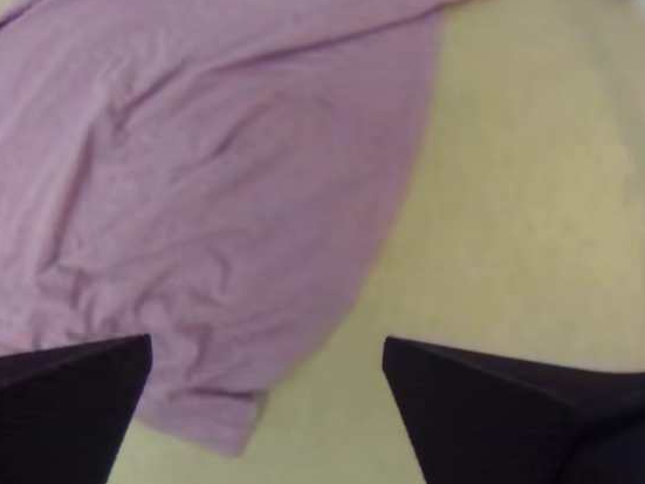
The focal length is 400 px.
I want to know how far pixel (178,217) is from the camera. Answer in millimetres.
238mm
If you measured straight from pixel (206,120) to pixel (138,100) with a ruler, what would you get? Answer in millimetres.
51mm
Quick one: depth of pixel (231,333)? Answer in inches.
9.3in
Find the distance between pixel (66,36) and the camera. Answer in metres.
0.233m
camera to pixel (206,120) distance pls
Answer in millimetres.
248mm
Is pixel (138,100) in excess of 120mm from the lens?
Yes
